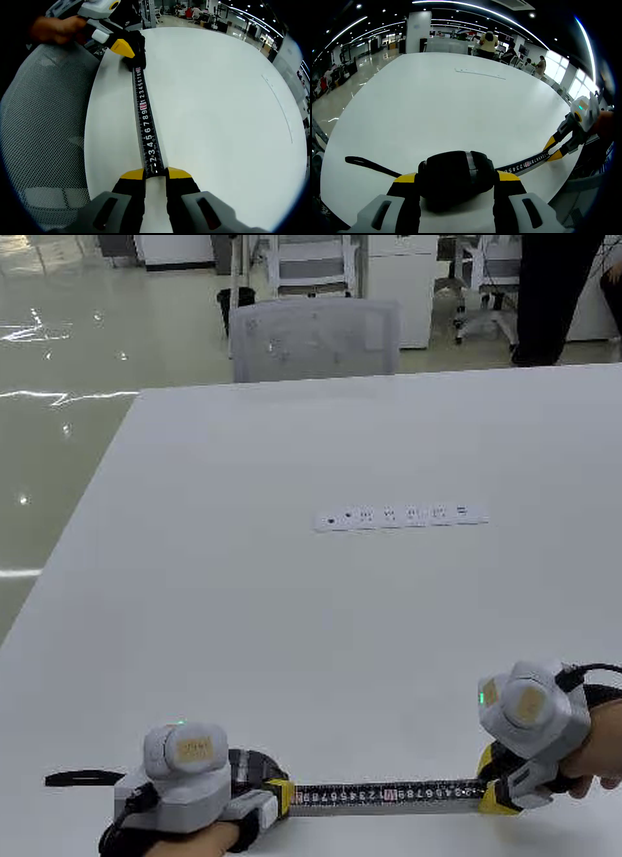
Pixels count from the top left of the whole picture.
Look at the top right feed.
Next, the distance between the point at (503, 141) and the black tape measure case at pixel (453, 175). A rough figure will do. about 159 mm
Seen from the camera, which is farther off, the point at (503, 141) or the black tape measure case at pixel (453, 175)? the point at (503, 141)
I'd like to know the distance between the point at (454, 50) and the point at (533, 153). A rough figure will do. about 1137 mm
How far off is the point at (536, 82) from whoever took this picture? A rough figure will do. about 647 mm
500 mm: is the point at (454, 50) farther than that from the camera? yes
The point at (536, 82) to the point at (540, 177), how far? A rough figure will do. about 819 mm
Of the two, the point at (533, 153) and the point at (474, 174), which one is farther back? the point at (533, 153)
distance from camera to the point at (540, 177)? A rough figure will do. about 151 mm
